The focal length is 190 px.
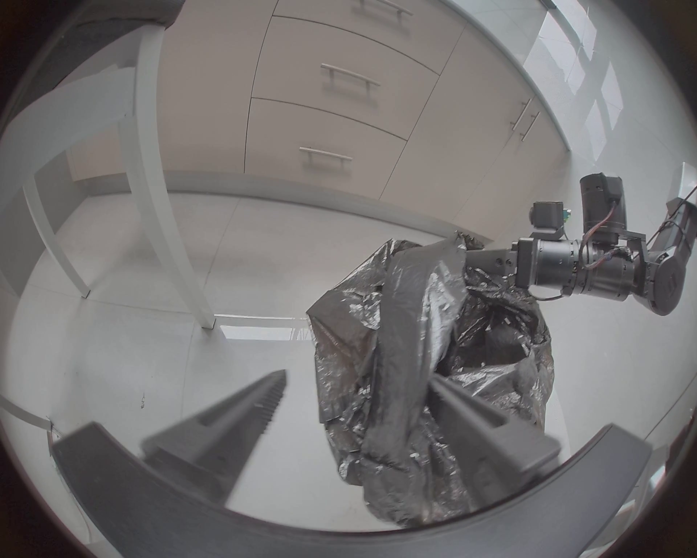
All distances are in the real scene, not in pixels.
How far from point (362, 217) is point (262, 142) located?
462 mm

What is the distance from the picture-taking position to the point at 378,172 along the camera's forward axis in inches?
22.09

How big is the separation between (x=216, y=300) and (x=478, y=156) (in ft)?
3.022

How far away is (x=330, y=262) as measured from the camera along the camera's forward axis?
53.1 centimetres

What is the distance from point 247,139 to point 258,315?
47.6cm

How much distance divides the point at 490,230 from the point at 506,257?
3.121 feet

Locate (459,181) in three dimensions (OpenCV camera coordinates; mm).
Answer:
(422, -379, 606)

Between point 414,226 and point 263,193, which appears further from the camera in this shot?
point 414,226

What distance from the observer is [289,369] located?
1.057 feet

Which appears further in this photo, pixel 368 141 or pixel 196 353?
pixel 368 141

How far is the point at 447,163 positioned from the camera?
548 millimetres

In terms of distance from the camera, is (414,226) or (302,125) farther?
(414,226)

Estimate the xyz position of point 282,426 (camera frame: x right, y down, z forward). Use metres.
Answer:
(-0.111, 0.243, 0.253)

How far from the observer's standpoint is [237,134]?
0.387 m

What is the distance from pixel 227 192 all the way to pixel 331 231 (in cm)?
41.8

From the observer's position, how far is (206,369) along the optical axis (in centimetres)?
26.4

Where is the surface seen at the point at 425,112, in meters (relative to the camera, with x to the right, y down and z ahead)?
(0.222, -0.487, 0.410)

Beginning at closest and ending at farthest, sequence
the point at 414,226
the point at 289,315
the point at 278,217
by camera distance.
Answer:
the point at 289,315, the point at 278,217, the point at 414,226

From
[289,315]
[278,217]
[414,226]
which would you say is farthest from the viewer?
[414,226]

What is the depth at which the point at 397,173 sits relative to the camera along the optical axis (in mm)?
568

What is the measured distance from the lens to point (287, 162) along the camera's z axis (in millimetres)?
490

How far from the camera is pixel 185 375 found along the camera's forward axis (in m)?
0.240

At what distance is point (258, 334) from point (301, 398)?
0.481 ft
